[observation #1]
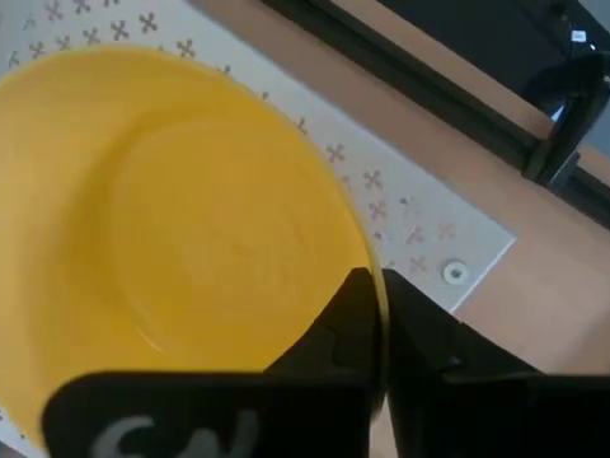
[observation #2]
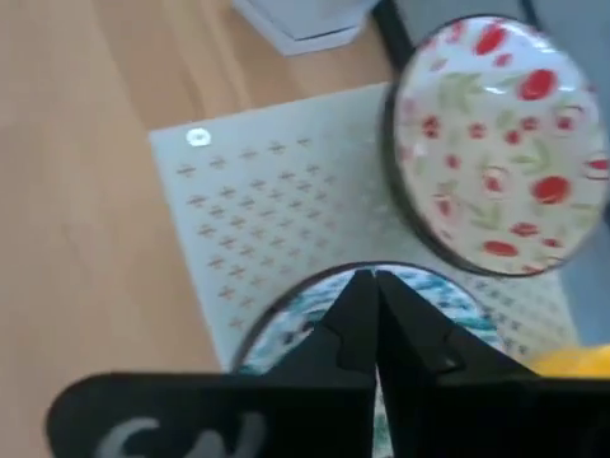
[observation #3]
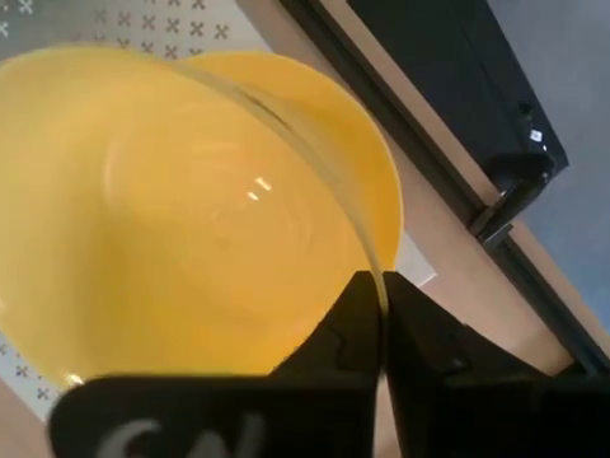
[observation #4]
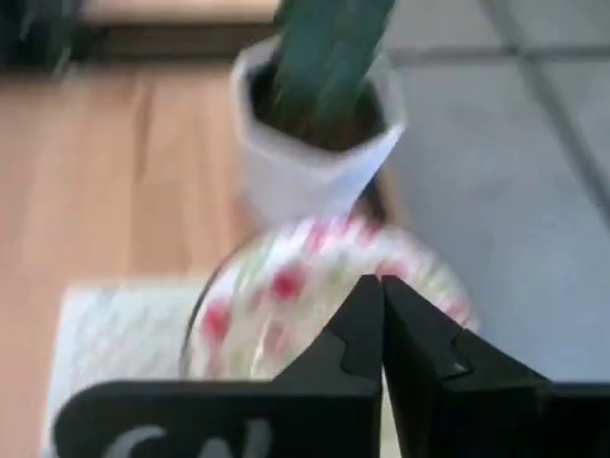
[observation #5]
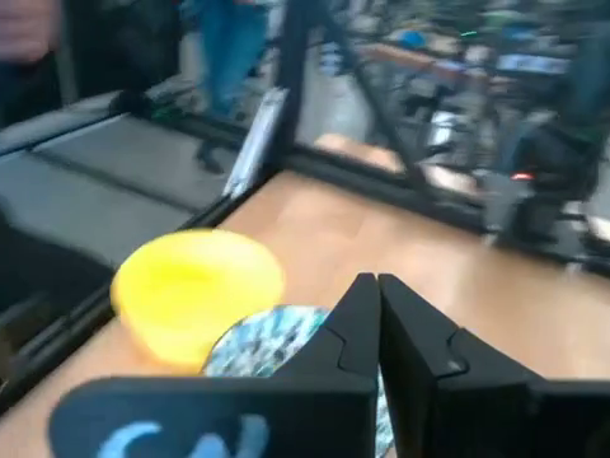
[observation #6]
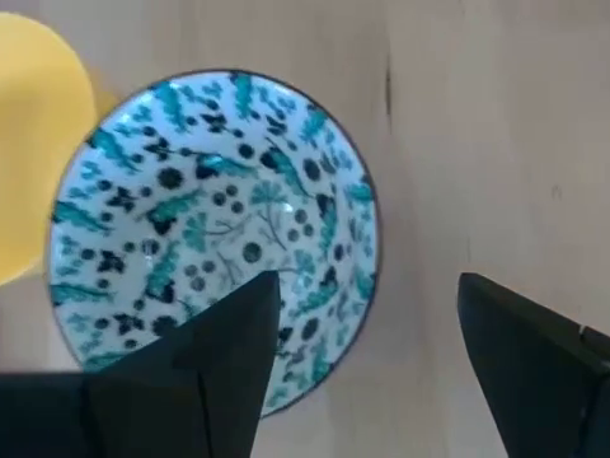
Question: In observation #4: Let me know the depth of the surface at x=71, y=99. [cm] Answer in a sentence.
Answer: The distance from the camera to the surface at x=71, y=99 is 46.2 cm.

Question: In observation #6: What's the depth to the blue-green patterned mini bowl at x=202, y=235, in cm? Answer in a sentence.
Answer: The camera sees the blue-green patterned mini bowl at x=202, y=235 at a depth of 15.9 cm.

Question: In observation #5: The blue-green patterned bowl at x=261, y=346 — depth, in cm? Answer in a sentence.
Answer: The distance between the lens and the blue-green patterned bowl at x=261, y=346 is 27.4 cm.

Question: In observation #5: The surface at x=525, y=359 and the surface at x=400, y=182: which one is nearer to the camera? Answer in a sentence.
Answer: Comparing the surface at x=525, y=359 with the surface at x=400, y=182, the nearer to the camera is the surface at x=525, y=359.

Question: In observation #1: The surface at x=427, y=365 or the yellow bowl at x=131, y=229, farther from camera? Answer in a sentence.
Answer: Ranking the surface at x=427, y=365 and the yellow bowl at x=131, y=229 by depth, the farther comes out as the yellow bowl at x=131, y=229.

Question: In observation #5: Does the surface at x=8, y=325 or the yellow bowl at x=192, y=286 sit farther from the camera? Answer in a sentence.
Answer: Comparing the surface at x=8, y=325 with the yellow bowl at x=192, y=286, the object at greater depth is the yellow bowl at x=192, y=286.

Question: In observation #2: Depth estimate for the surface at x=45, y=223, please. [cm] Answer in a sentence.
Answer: In camera coordinates, the surface at x=45, y=223 has a depth of 29.7 cm.

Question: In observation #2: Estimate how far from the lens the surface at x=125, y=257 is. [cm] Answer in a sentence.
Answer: Measured from the camera, the surface at x=125, y=257 is 30.7 cm away.

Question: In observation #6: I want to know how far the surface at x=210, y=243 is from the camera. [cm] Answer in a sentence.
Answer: The surface at x=210, y=243 sits 15.9 cm from the camera.

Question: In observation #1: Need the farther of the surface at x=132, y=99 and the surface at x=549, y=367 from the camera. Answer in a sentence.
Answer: From the camera's viewpoint, the farther of the surface at x=132, y=99 and the surface at x=549, y=367 is the surface at x=549, y=367.

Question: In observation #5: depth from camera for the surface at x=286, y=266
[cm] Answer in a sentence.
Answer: Looking through the camera, the surface at x=286, y=266 is about 41.2 cm away.

